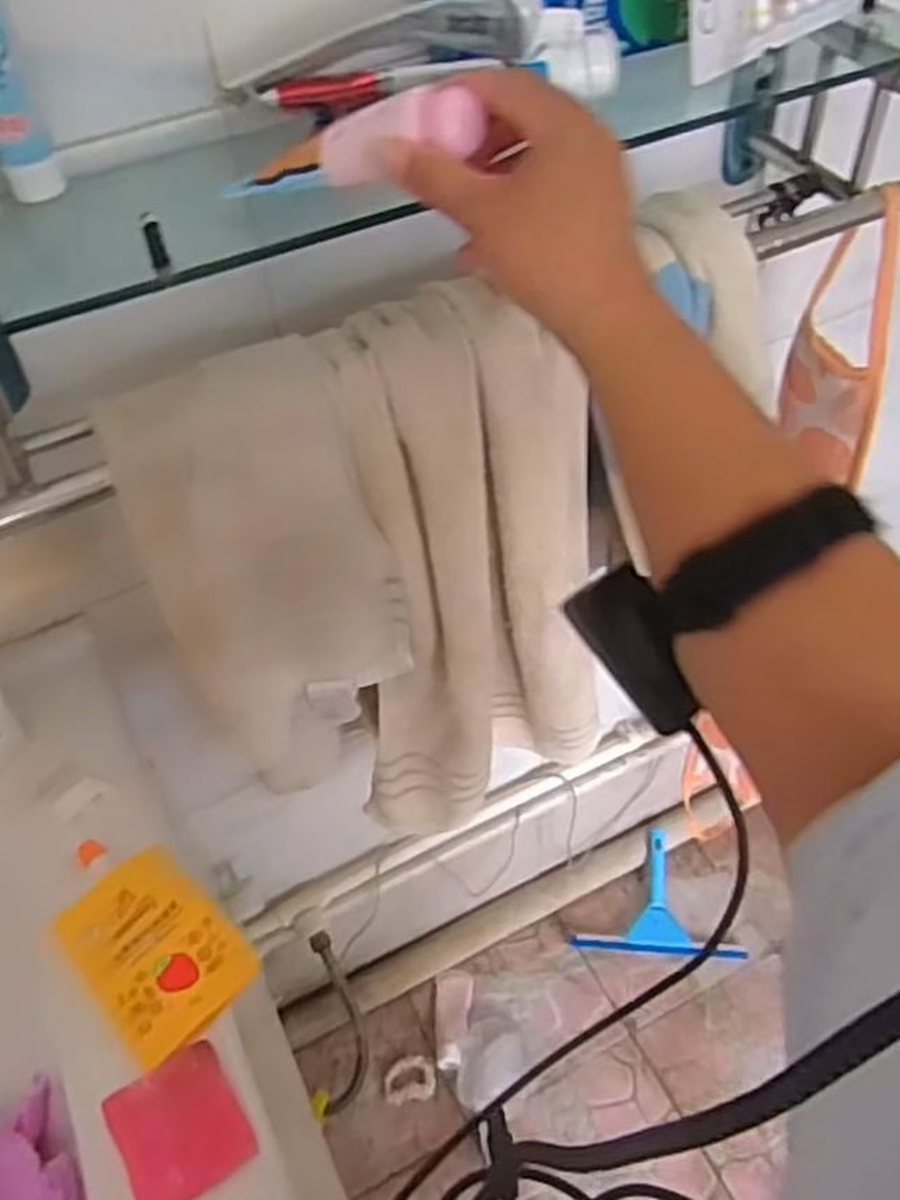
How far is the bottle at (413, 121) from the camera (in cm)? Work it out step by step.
Edge pixels: (319, 156), (486, 114)
Physical size ≈ 7.2 cm
Apparent size = sqrt((486 - 319)^2 + (156 - 114)^2) = 172 px
Focal length ≈ 940 px
Depth = focal length * physical size / apparent size = 940 * 7.2 / 172 = 39.3 cm
